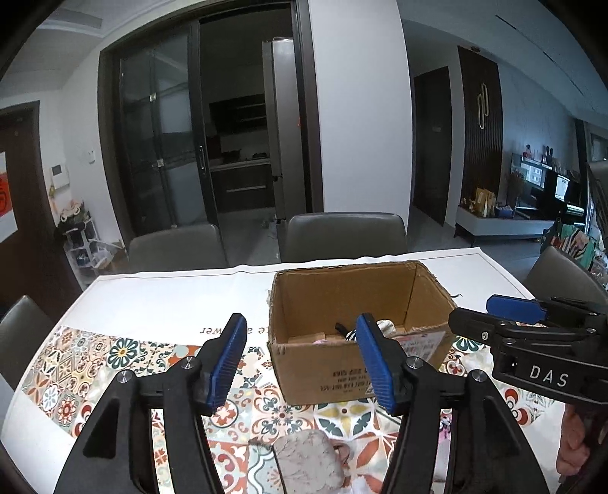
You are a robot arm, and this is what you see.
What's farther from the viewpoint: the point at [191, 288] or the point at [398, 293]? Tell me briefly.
The point at [191, 288] is more distant.
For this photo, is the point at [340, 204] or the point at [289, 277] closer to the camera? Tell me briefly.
It's the point at [289, 277].
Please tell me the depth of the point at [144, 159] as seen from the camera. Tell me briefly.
The point at [144, 159] sits about 128.9 cm away.
